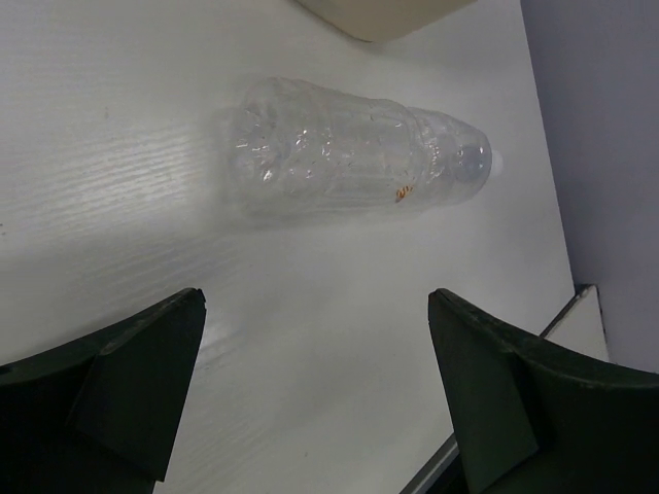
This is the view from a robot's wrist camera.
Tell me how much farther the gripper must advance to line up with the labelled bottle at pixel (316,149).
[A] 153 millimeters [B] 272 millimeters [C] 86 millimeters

C

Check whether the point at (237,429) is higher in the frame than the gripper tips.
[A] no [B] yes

A

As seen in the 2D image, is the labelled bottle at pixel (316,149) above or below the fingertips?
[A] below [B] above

B

